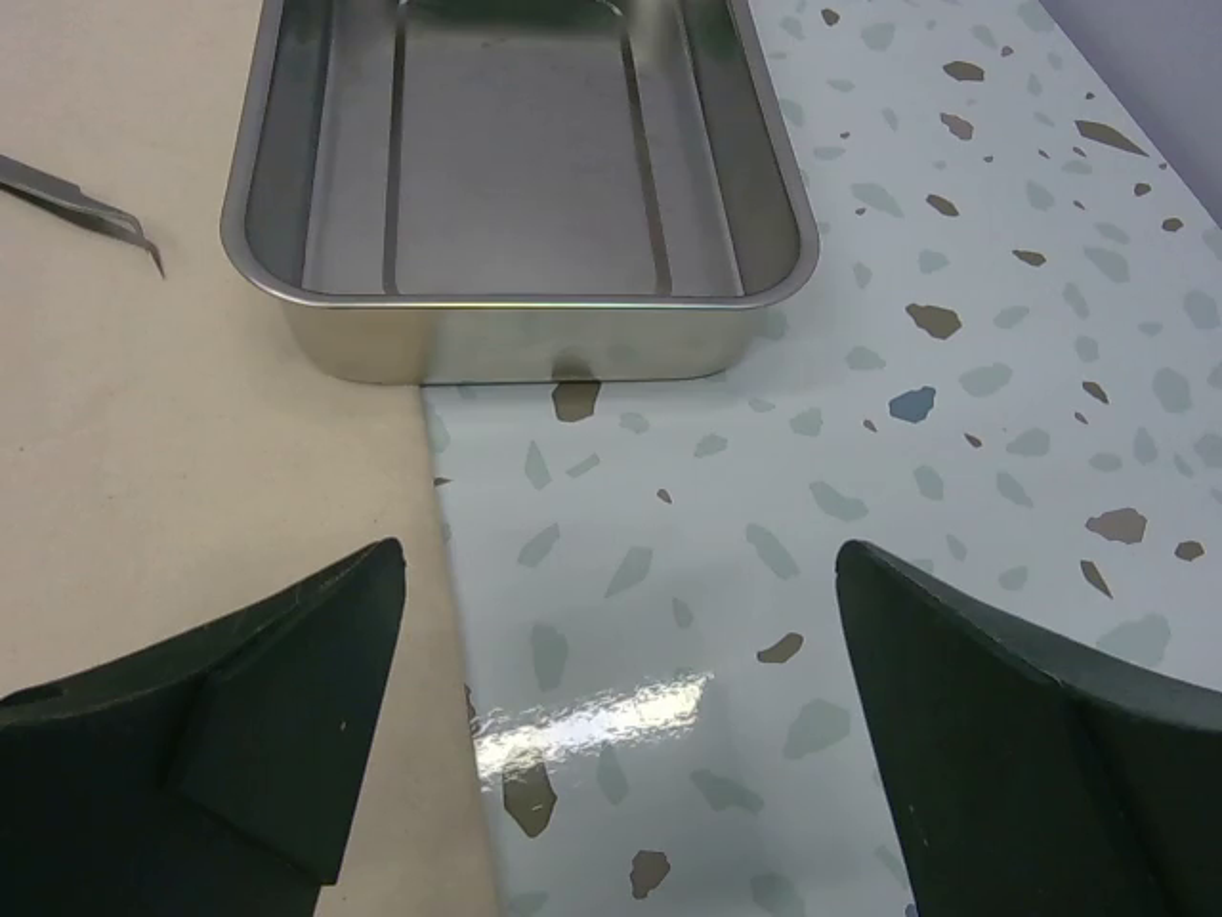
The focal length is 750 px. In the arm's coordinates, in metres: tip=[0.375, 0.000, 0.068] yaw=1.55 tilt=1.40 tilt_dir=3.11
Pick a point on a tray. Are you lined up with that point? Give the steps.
Tray: pixel (485, 190)
Spot straight below the gripper: (604, 643)
Gap right in the picture ≈ -0.046 m
Gap up in the picture ≈ 0.159 m
Picture right, in the arm's axes = (cos(yaw), sin(yaw)) = (cos(1.55), sin(1.55)) = (0.021, 1.000)
Picture up, in the arm's axes = (-sin(yaw), cos(yaw)) = (-1.000, 0.021)
Move = gap right * picture right + gap up * picture up = -0.046 * (0.021, 1.000) + 0.159 * (-1.000, 0.021) = (-0.160, -0.043) m
New position = tip + move = (0.375, 0.000) + (-0.160, -0.043) = (0.215, -0.043) m
Length of the move = sqrt((-0.160)^2 + (-0.043)^2) = 0.166 m
Lined up (within 0.02 m)? 0.166 >= 0.02, so no
